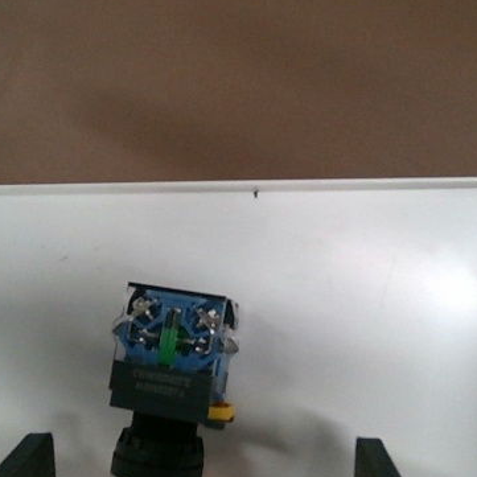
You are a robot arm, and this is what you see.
sideways alignment to the drawer at (451, 340)	right: 8cm
TCP advance needed to reach the drawer at (451, 340)	2cm
the yellow button at (168, 404) L/R of the jaws	left
